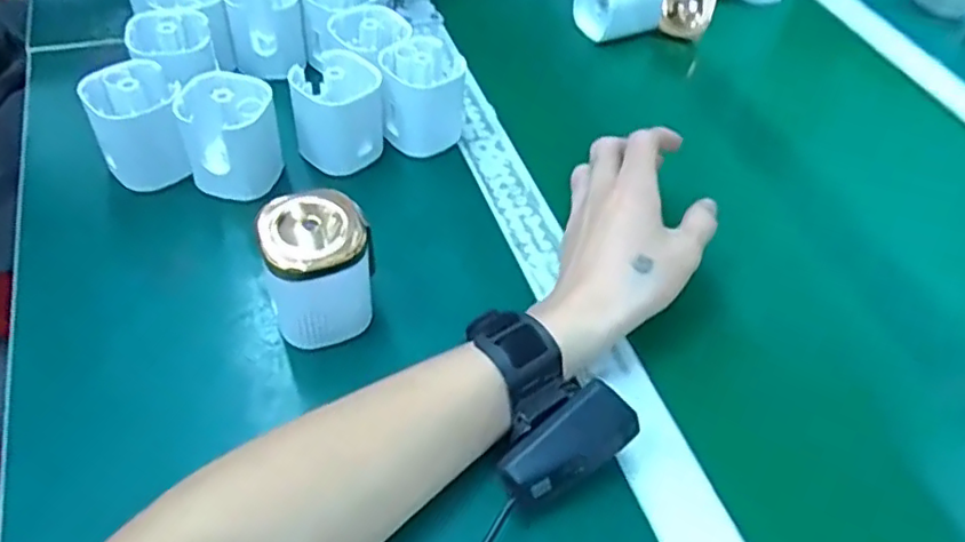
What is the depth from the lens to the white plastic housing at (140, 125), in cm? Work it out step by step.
Edges: (113, 63), (166, 187)
Physical size across the view ≈ 9.0 cm
Size in the image = √((166 - 113)² + (187 - 63)²) = 135 px
Focal length ≈ 710 px
Distance = focal length × physical size / size in the image = 710 × 9.0 / 135 = 47.3 cm
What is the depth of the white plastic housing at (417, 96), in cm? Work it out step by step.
Edges: (422, 34), (422, 158)
Physical size across the view ≈ 9.1 cm
Size in the image = 158 - 34 = 124 px
Distance = focal length × physical size / size in the image = 710 × 9.1 / 124 = 52.1 cm
